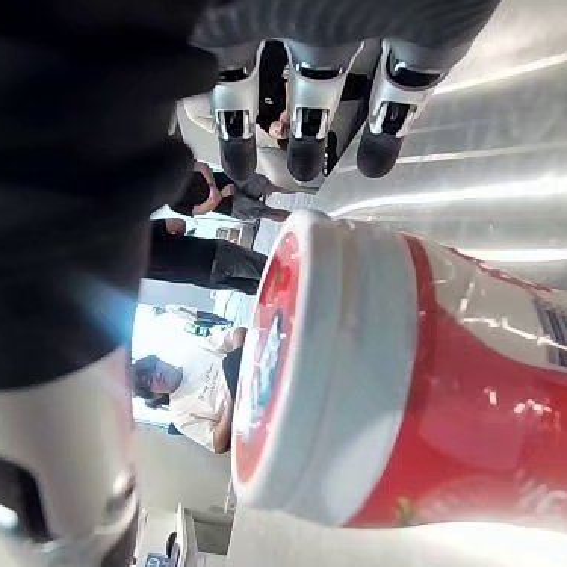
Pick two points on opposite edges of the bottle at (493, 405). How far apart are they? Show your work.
Real span ≈ 4.3 cm
Edge pixels: (471, 519), (518, 279)
Apparent span = √((518 − 471)² + (519 − 279)²) = 245 px
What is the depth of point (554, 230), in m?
0.173
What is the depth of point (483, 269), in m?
0.085
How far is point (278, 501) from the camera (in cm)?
7.7
